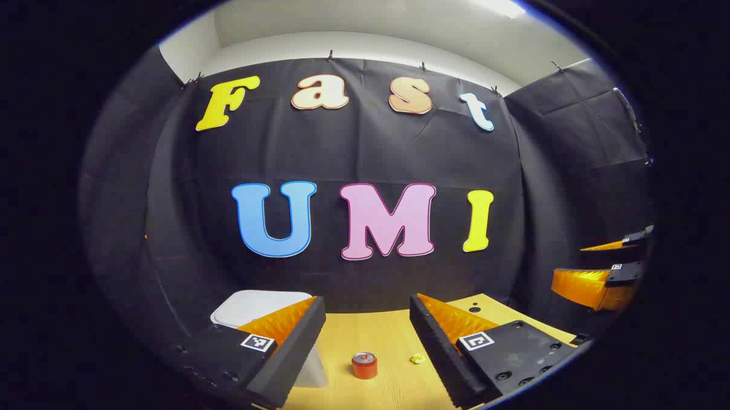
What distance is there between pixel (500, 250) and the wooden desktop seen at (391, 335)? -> About 66.2 cm apart.
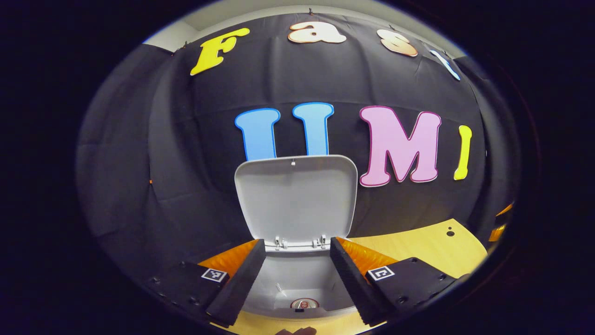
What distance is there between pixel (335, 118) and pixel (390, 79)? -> About 28.9 cm apart.
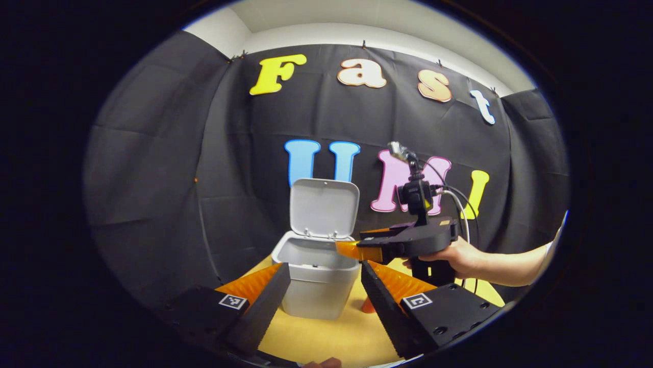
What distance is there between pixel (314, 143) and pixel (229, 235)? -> About 74.5 cm apart.
